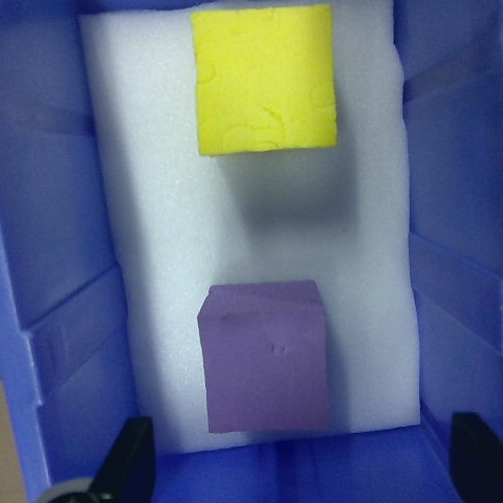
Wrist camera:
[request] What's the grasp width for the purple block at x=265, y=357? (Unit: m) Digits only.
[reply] 0.057
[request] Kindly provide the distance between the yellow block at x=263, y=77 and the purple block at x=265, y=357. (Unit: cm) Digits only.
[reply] 12.5
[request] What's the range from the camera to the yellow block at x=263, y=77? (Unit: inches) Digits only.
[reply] 8.1
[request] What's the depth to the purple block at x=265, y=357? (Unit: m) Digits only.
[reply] 0.224
